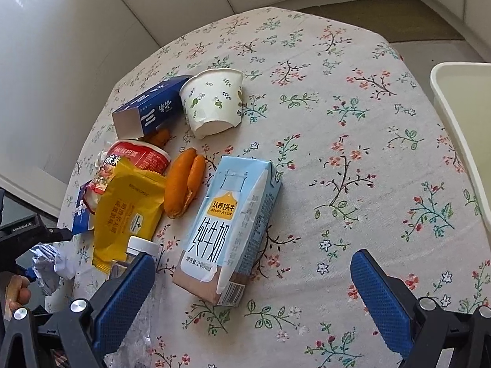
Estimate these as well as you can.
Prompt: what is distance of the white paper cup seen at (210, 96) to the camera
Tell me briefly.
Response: The white paper cup seen at (210, 96) lies at roughly 25.8 centimeters from the camera.

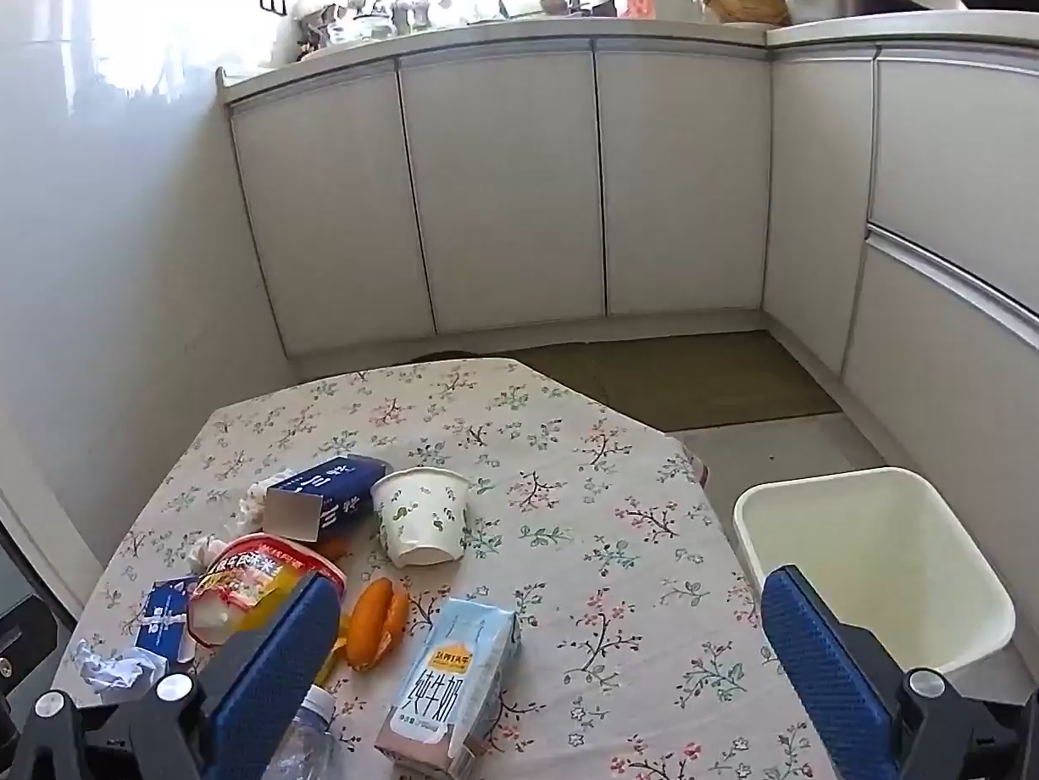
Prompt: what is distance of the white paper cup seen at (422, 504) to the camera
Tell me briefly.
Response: The white paper cup seen at (422, 504) lies at roughly 40.7 centimeters from the camera.

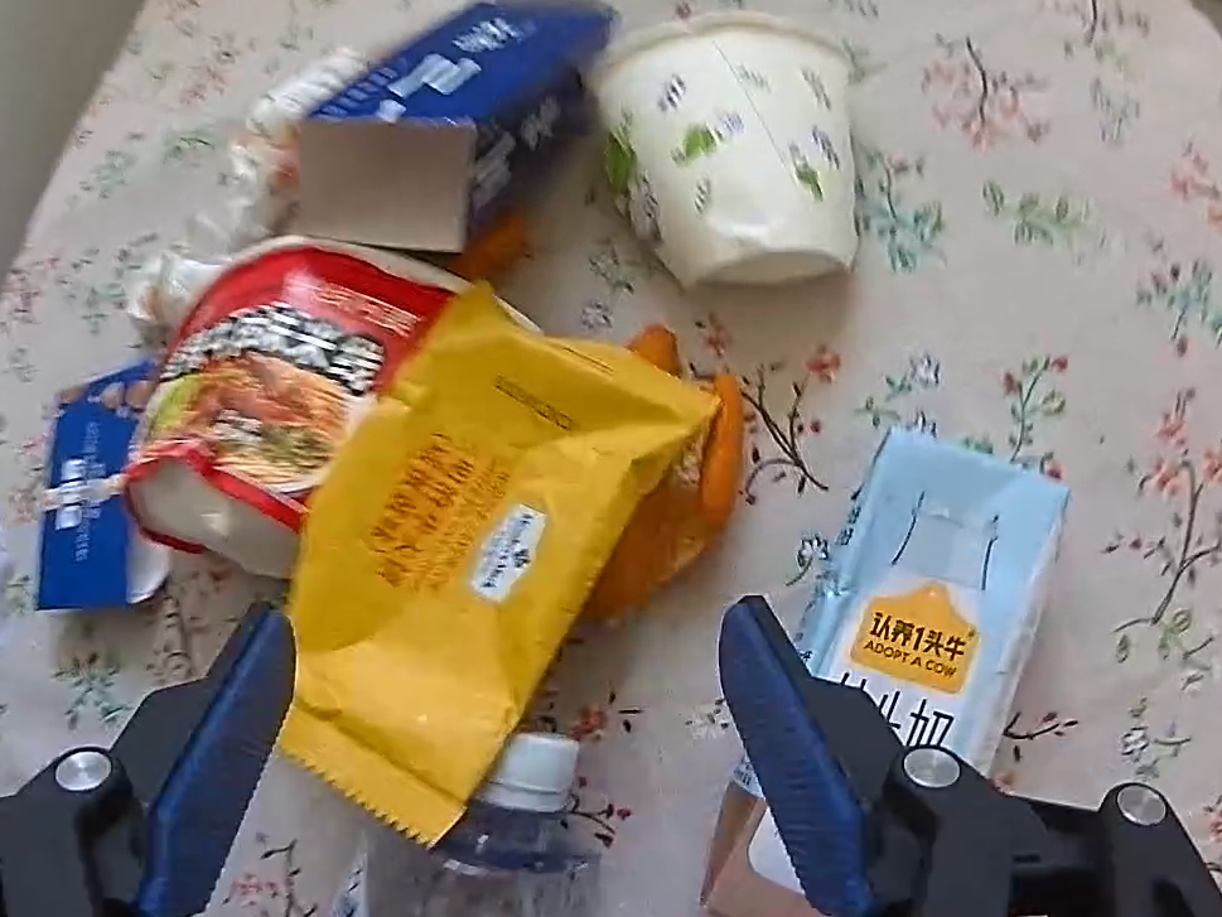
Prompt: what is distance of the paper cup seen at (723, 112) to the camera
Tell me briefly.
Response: The paper cup seen at (723, 112) lies at roughly 20.4 centimeters from the camera.

